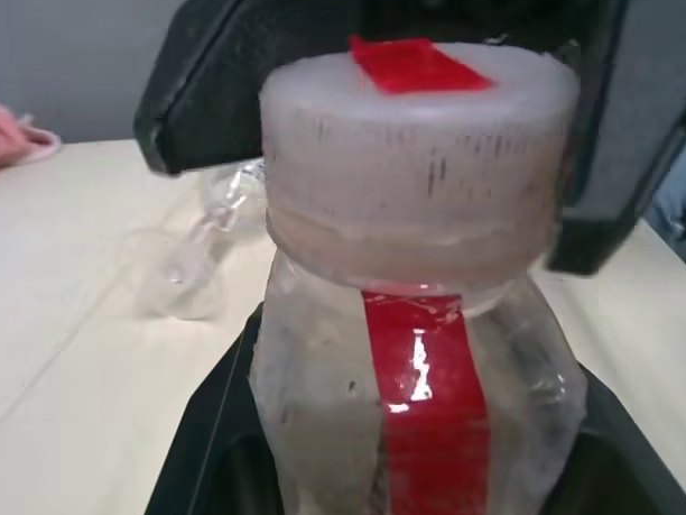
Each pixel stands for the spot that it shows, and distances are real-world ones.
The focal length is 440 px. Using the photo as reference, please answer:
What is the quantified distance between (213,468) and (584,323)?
0.835 ft

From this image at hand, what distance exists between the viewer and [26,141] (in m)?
0.611

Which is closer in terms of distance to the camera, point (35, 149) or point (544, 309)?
point (544, 309)

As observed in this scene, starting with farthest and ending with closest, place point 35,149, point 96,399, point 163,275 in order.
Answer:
1. point 35,149
2. point 163,275
3. point 96,399

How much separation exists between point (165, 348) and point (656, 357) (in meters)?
0.277

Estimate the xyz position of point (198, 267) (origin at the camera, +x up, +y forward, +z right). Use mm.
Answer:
(-8, 331, -107)

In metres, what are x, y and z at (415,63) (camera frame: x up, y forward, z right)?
(0.026, 0.059, 0.010)

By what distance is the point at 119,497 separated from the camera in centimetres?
19.3

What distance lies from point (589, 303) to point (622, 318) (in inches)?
0.77

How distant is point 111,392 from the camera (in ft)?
0.803

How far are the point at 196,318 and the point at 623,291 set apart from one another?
0.272 meters

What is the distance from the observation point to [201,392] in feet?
0.216

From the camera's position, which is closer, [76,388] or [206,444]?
[206,444]

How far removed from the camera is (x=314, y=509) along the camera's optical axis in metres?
0.060

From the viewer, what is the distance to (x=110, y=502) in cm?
19.1

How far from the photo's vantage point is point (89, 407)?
23.7 cm

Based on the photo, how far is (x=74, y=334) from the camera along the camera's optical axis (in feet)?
0.943
